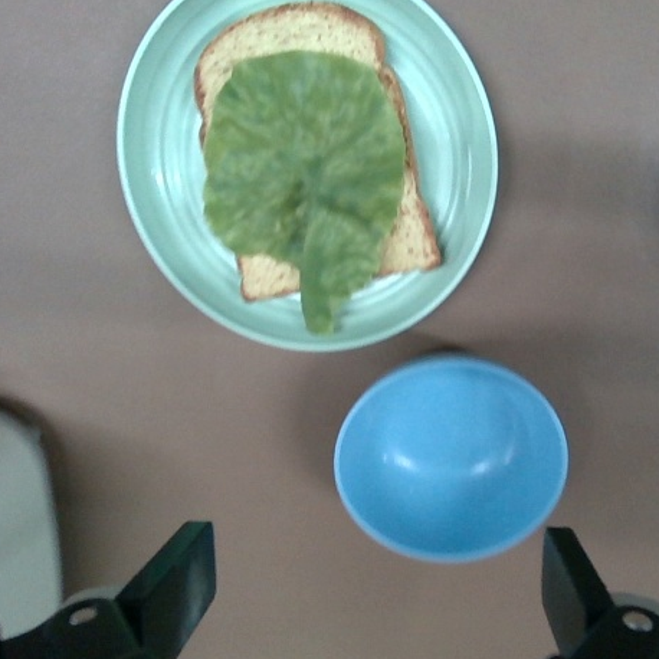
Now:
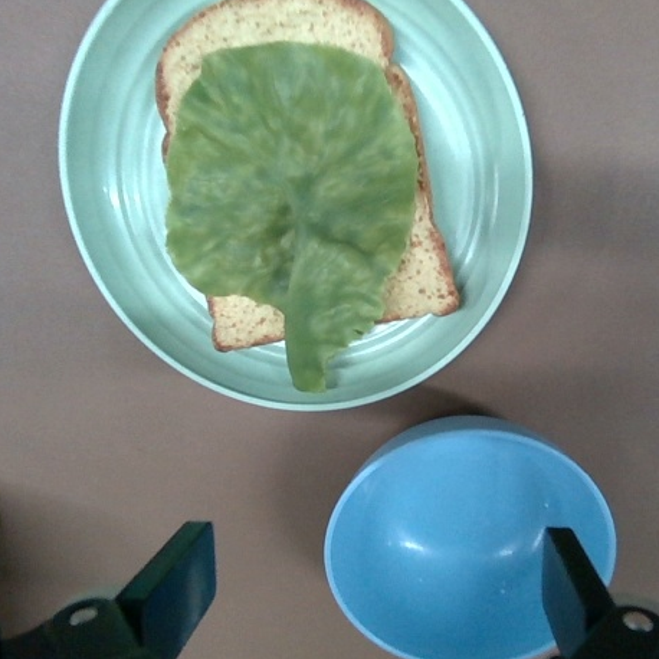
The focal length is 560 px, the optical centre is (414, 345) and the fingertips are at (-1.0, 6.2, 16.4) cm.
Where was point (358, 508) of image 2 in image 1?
[360, 431]
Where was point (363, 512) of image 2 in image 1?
[364, 435]
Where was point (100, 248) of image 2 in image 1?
[149, 218]
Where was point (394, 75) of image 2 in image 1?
[386, 76]
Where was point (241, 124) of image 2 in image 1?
[263, 117]
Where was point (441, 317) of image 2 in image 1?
[426, 272]
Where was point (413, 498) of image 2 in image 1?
[405, 423]
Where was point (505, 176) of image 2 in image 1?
[477, 156]
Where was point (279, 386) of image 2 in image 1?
[296, 330]
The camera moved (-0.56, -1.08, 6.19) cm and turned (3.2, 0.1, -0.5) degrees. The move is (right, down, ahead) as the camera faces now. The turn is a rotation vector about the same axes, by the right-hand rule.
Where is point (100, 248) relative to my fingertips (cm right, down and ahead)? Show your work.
Match in image 1: (149, 218)
Lens distortion: small
Without the rotation = (149, 218) rotated by (-3.2, -0.1, 0.5) degrees = (152, 248)
Parallax in x = 152 - 100 = 52 px
Pixels from centre = 152 - 414 = -262 px
Depth = (focal length · move right - pixels from centre · move ahead) / parallax = (560 · (-0.56) - (-262) · 6.19) / 52 = (-313.6 - (-1621.78)) / 52 = 1308.18 / 52 = 25.2 cm
Right of the camera ≈ -14.3 cm
Down from the camera ≈ -4.4 cm
From the fingertips = (right, down, depth) - fingertips = (-14.3, -4.4, 25.2) - (-1.0, 6.2, 16.4) = (-13.3, -10.6, 8.8) cm
Would the fingertips close on that exact spot? no
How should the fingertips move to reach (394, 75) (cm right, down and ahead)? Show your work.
Match in image 1: (386, 76)
Lens distortion: small
Without the rotation = (386, 76) rotated by (-3.2, -0.1, 0.5) degrees = (388, 113)
Parallax in y = 113 - 75 = 38 px
Pixels from centre = 113 - 345 = -232 px
Depth = (focal length · move down - pixels from centre · move ahead) / parallax = (560 · (-1.08) - (-232) · 6.19) / 38 = (-604.8 - (-1436.08)) / 38 = 831.28 / 38 = 21.9 cm
Right of the camera = (x - centre x) · depth / focal length = (394 - 414) · 21.9 / 560 = -0.8 cm
Down from the camera = (y - centre y) · depth / focal length = (75 - 345) · 21.9 / 560 = -10.6 cm
From the fingertips = (right, down, depth) - fingertips = (-0.8, -10.6, 21.9) - (-1.0, 6.2, 16.4) = (0.2, -16.8, 5.5) cm
Would the fingertips close on that exact spot? no
